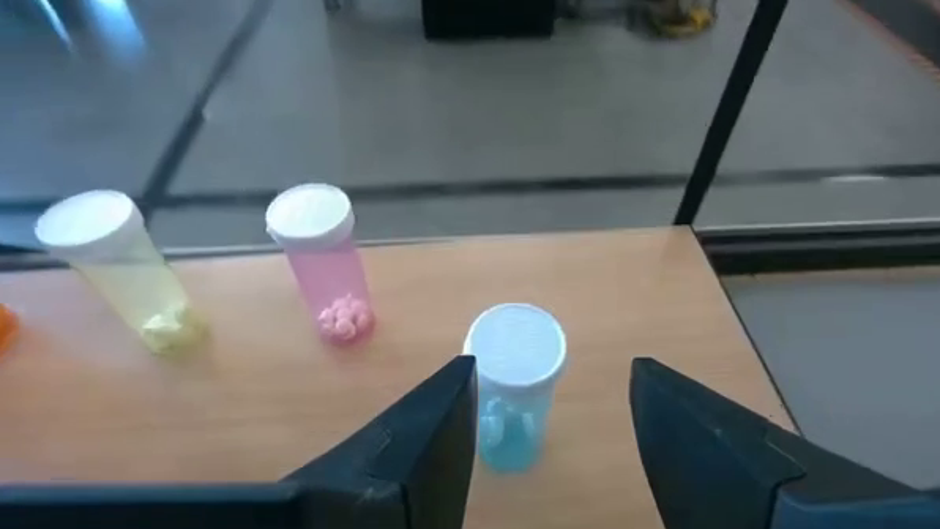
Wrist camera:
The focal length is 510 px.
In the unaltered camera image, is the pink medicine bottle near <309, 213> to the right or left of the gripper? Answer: left
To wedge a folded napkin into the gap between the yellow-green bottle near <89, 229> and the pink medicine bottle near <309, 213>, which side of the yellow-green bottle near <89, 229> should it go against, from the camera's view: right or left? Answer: right
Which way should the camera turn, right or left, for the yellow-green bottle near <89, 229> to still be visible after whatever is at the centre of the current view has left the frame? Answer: left
